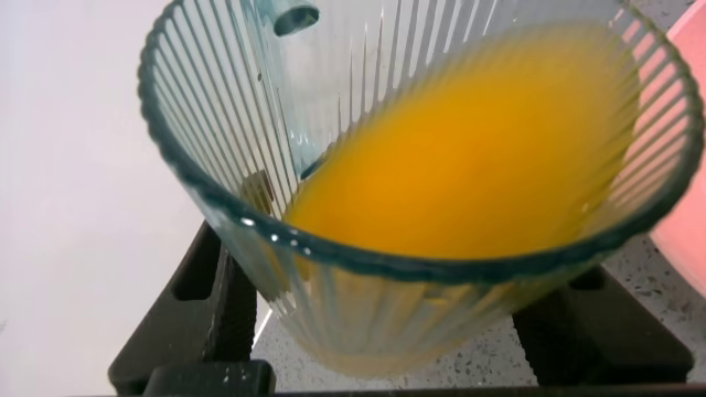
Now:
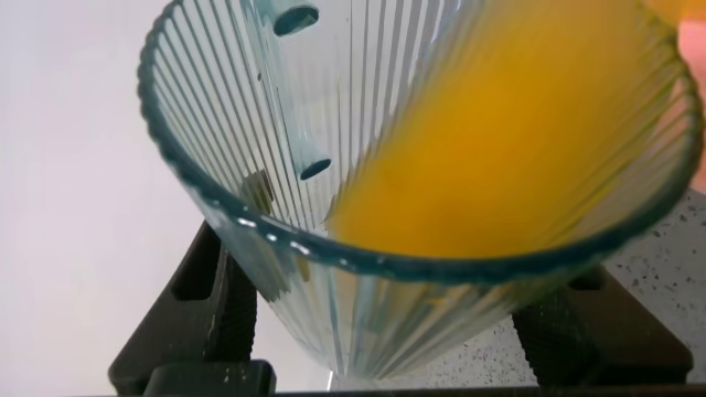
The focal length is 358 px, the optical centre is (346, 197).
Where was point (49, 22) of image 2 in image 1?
out of view
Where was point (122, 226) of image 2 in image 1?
[22, 181]
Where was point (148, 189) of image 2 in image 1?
[74, 147]
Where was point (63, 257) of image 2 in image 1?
out of view
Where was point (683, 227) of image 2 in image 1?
hidden
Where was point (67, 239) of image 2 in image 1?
out of view
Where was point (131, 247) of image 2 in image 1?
[24, 209]
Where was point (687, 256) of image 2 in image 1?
hidden
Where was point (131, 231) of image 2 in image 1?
[32, 189]
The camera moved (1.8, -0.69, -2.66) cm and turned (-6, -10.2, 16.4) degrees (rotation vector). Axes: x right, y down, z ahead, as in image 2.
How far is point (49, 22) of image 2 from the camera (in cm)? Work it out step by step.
In image 1: out of view, so can't triangulate
Depth ≈ 27.1 cm
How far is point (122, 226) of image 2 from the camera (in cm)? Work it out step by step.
In image 1: (22, 181)
Lens distortion: small
With the camera's turn undone = (22, 181) rotated by (6, 10.2, -16.4) degrees = (125, 220)
Disparity in y = 220 - 226 = -6 px, too small to triangulate
Depth ≈ 33.3 cm
